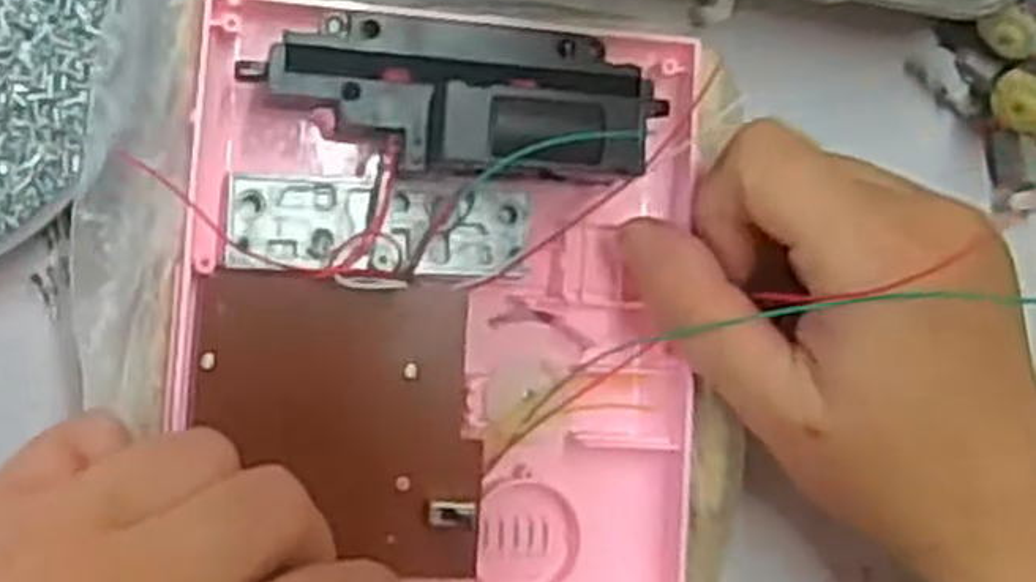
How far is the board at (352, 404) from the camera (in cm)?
29.5
